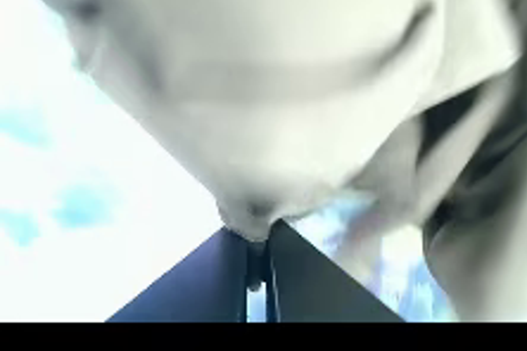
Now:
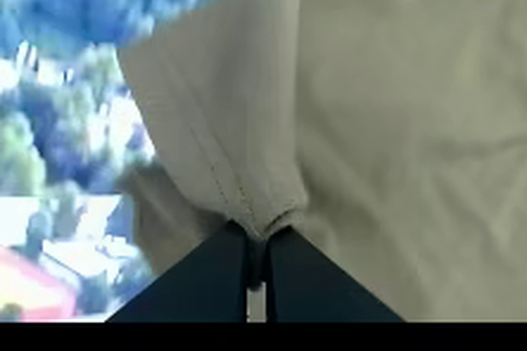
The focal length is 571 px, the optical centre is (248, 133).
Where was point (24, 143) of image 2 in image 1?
out of view
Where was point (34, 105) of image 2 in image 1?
out of view
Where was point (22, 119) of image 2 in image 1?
out of view
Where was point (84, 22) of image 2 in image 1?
out of view
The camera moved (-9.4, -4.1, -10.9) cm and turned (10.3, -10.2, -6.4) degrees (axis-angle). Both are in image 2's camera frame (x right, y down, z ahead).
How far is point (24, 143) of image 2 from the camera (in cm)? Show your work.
Match in image 1: out of view, so can't triangulate
Depth ≈ 26.7 cm
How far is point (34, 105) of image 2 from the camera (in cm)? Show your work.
Match in image 1: out of view, so can't triangulate
Depth ≈ 26.7 cm
